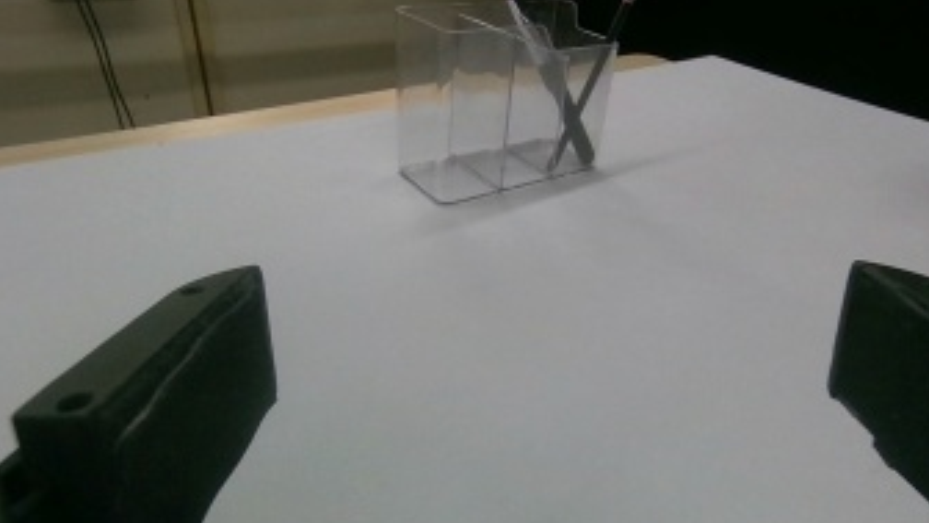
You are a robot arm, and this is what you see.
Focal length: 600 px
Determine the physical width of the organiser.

Around 13.1 centimetres.

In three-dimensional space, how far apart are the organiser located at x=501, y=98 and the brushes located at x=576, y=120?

Around 6.4 centimetres.

